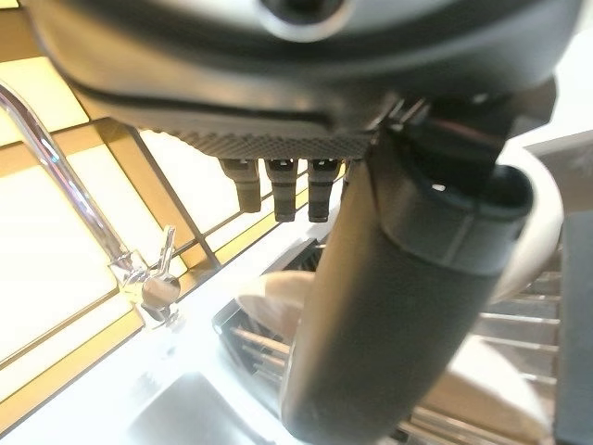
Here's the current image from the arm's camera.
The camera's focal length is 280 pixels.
the surface at (x=309, y=336) depth from viewpoint: 8.1 cm
estimated depth of the surface at (x=257, y=110): 5.6 cm
viewer distance to the surface at (x=285, y=161): 11.7 cm
straight-line distance the surface at (x=333, y=308) to the surface at (x=285, y=161): 6.9 cm
the surface at (x=334, y=273)/the surface at (x=470, y=413) farther from lens: the surface at (x=470, y=413)
estimated depth of the surface at (x=333, y=308): 7.2 cm
depth reading for the surface at (x=146, y=359): 31.6 cm
